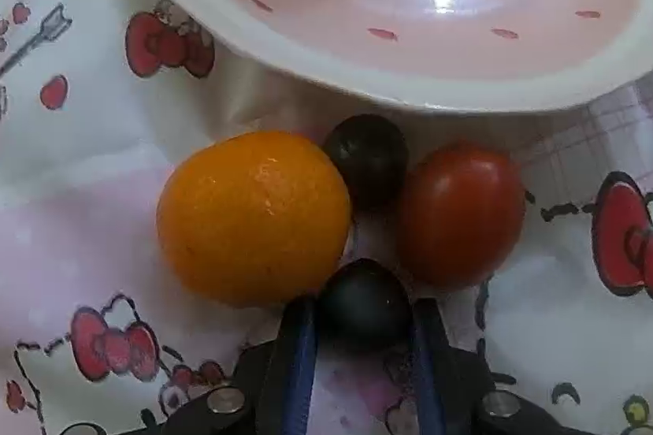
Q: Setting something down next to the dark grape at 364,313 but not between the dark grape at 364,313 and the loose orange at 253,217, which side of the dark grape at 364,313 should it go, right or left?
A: right
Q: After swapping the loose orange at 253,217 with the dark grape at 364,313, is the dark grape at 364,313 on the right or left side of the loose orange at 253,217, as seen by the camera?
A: left
